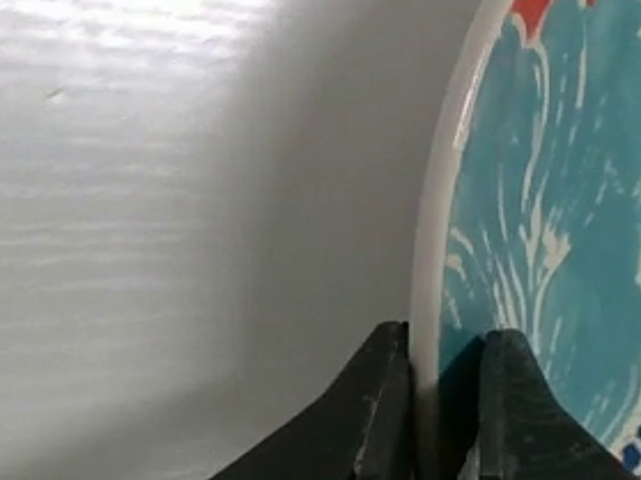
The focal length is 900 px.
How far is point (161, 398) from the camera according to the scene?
150 mm

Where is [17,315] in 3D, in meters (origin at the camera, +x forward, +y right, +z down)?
(0.140, -0.043, 0.011)

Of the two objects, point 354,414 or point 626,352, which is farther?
point 626,352

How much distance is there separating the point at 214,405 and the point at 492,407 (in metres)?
0.064

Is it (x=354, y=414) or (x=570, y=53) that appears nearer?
(x=354, y=414)

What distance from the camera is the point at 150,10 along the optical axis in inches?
5.81

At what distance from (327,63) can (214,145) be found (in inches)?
1.02

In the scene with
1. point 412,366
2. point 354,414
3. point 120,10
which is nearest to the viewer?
point 354,414

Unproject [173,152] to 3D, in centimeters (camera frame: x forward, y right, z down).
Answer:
(15.0, -2.3, -1.4)

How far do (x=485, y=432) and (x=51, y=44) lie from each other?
3.45 inches

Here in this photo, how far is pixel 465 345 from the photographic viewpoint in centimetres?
13.3

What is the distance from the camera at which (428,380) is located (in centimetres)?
12.3

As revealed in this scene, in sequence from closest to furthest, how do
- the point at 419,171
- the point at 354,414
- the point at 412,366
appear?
the point at 354,414
the point at 412,366
the point at 419,171

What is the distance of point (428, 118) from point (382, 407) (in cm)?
8.1

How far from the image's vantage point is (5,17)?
0.138 meters

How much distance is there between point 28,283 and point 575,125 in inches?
3.89

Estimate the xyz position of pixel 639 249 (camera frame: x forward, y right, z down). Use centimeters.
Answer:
(18.6, 6.9, 0.2)

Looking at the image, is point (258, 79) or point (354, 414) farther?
point (258, 79)

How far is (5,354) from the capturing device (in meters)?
0.139

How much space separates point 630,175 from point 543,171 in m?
0.032

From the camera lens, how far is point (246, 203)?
0.156m

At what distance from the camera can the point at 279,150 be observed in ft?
0.519

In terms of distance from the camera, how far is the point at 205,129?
0.499 feet
